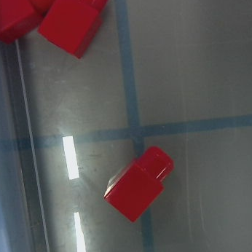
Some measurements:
I'm wondering whether the block at x=138, y=185 is less wide than 80 millimetres. True or false? True
Checking: how far is the block at x=138, y=185 from my camera right now? Reply in plain English. The scene depth at the block at x=138, y=185 is 259 millimetres.
How long is the block at x=138, y=185 at its longest point? Reply in plain English. The longest measurement of the block at x=138, y=185 is around 59 millimetres.
